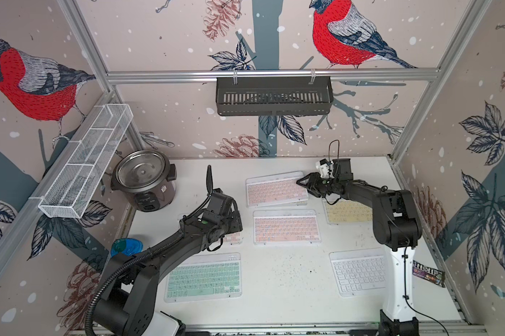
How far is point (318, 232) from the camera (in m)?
0.982
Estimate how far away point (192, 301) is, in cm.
83.1
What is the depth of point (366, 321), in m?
0.798
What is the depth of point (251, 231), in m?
0.987
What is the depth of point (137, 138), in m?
1.166
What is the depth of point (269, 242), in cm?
95.9
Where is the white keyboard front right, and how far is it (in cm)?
(357, 271), 88.3 cm
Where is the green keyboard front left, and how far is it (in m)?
(206, 276), 0.879 m
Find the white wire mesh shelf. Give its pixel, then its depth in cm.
(67, 196), 70.9 cm
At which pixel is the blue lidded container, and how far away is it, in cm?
(129, 245), 84.8 cm
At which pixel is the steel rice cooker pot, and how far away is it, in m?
(148, 183), 0.917 m
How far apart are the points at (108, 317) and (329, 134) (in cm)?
104.4
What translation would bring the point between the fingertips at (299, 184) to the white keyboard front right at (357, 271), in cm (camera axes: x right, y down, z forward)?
16.3, 29.1, -19.1
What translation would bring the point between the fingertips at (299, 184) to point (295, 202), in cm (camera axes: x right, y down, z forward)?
-2.0, 7.0, -1.4
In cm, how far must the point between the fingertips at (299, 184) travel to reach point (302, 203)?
7.9
